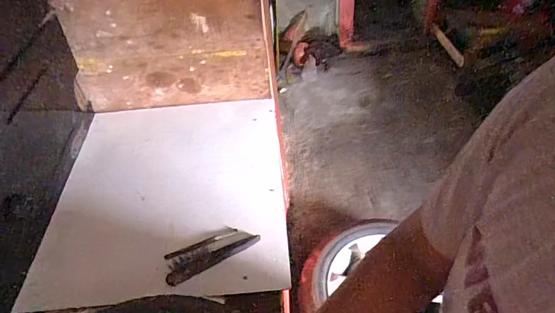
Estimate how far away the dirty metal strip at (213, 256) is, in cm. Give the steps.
Edge pixels: (165, 279), (259, 234)
True size ≈ 22.7 cm
Size in pixels = √((259 - 165)² + (279 - 234)²) = 104 px
Focal length ≈ 400 px
Distance from the camera = focal length × true size / size in pixels = 400 × 22.7 / 104 = 87.3 cm
